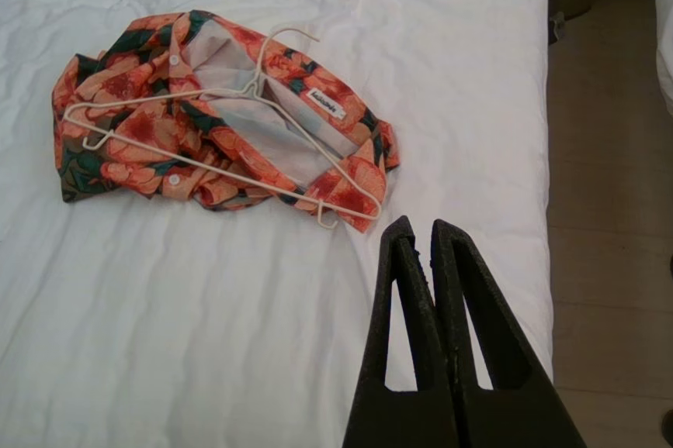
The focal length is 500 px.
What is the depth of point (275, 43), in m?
0.634
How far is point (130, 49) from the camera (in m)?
0.614
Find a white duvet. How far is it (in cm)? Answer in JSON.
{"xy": [130, 329], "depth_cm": 51.9}
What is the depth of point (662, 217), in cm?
122.9
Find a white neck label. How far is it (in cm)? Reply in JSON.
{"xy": [317, 95], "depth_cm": 60.4}
